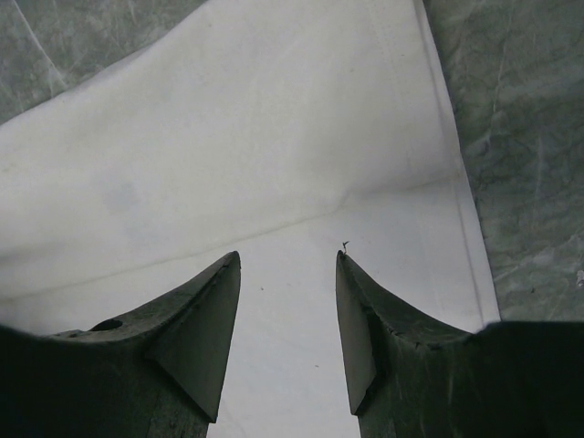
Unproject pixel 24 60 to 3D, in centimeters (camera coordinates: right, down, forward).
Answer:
(-16.9, -9.6, 21.8)

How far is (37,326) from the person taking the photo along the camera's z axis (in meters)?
0.313

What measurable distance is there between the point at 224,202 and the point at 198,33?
0.091m

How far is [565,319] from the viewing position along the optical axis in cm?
18.5

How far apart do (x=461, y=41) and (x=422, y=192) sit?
69 millimetres

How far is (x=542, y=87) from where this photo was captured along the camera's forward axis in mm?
151

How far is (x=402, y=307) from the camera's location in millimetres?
90

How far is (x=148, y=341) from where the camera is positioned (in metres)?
0.063

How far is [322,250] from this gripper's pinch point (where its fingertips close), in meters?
0.063

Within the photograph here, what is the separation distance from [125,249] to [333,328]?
0.503 ft

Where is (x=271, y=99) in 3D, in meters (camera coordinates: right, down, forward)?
(-0.014, -0.060, 0.185)

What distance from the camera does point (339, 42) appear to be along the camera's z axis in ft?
0.544

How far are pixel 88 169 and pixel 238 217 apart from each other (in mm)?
109

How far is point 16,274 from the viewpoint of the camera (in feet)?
0.971

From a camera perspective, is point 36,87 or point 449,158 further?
point 36,87

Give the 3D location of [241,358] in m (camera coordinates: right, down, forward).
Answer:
(-0.042, 0.102, 0.259)

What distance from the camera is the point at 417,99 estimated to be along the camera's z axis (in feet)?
0.544

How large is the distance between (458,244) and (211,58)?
0.526 feet

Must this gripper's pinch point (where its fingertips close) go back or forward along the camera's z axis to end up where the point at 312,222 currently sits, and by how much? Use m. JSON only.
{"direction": "forward", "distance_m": 0.055}

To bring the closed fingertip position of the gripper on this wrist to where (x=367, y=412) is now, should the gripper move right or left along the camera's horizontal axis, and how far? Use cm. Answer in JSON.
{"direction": "right", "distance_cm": 2.1}

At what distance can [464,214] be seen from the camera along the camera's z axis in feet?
0.587

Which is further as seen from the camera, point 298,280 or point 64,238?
point 64,238

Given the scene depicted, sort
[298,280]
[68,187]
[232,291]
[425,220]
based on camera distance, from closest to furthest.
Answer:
[232,291]
[425,220]
[298,280]
[68,187]

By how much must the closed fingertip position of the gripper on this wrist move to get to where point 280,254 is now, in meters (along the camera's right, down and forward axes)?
(-0.006, 0.004, 0.068)

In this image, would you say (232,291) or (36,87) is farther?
(36,87)

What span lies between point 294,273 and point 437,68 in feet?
0.440

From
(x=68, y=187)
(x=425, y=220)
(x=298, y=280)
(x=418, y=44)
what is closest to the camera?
(x=418, y=44)
